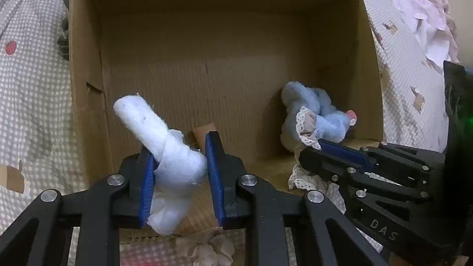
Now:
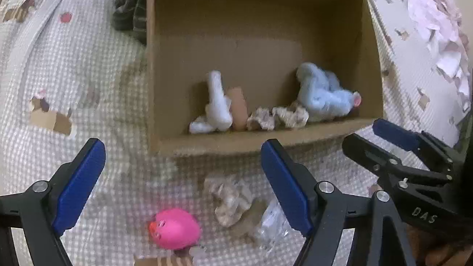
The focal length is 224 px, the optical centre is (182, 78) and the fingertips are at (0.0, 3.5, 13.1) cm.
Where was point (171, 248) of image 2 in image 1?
out of view
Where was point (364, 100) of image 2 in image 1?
[360, 118]
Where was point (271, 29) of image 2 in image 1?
[248, 45]
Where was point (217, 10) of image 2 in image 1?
[178, 26]
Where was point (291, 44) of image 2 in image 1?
[272, 60]
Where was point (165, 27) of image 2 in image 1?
[114, 54]
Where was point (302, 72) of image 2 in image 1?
[288, 94]
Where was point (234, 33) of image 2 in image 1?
[203, 54]
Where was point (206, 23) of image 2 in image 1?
[165, 44]
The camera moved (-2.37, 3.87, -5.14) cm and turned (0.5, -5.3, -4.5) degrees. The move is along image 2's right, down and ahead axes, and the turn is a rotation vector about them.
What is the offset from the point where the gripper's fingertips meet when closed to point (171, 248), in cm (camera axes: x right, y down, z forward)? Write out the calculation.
In image 1: out of view, so can't triangulate
Estimated depth ≈ 16.5 cm
Right of the camera ≈ -1.1 cm
Down from the camera ≈ 15.8 cm
From the fingertips = (right, down, depth) - fingertips = (-1.1, 15.8, 16.5) - (0.0, 3.5, 13.1) = (-1.1, 12.3, 3.4) cm
Between the fingers? no
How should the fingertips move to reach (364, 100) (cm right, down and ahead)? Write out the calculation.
In image 1: (360, 118)
Lens distortion: too large to triangulate
Estimated depth ≈ 23.2 cm
Right of the camera ≈ 24.9 cm
Down from the camera ≈ 2.9 cm
From the fingertips = (right, down, depth) - fingertips = (24.9, 2.9, 23.2) - (0.0, 3.5, 13.1) = (24.9, -0.6, 10.1) cm
Between the fingers? no
